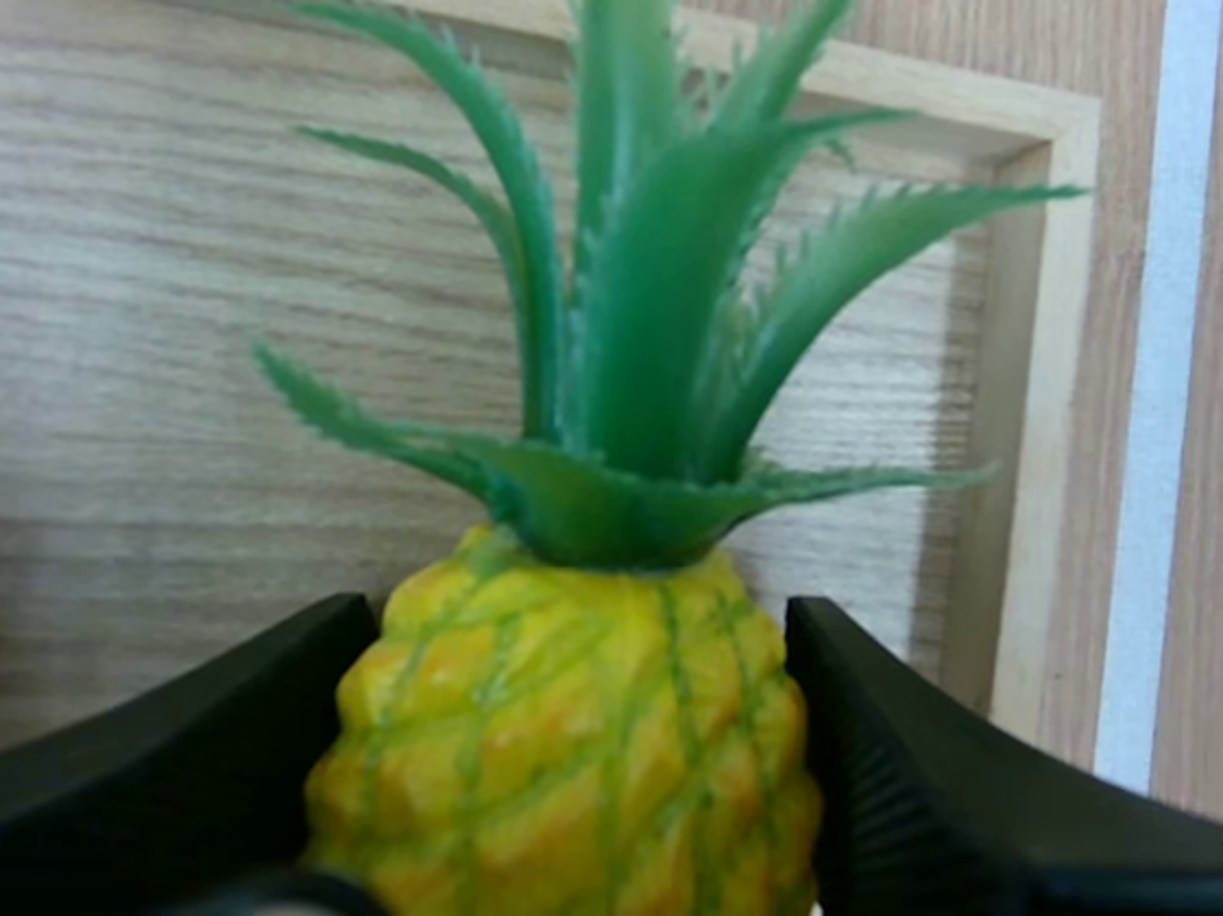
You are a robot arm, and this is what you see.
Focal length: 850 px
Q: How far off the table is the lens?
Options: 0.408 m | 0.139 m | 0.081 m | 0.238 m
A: 0.139 m
